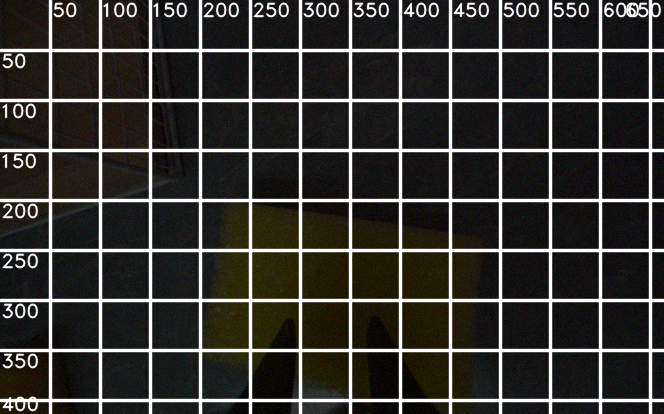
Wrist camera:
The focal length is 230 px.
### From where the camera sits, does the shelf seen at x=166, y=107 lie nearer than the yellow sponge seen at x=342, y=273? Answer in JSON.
{"estimate": false}

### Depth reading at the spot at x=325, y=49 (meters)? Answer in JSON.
{"estimate_m": 0.138}

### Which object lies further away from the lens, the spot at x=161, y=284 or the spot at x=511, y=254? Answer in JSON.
{"estimate": "spot at x=161, y=284"}

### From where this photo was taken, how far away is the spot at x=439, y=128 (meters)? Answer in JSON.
{"estimate_m": 0.123}

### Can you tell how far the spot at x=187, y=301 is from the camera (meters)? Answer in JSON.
{"estimate_m": 0.132}

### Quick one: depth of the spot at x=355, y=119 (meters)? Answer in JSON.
{"estimate_m": 0.130}

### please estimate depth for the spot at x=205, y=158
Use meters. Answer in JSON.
{"estimate_m": 0.140}

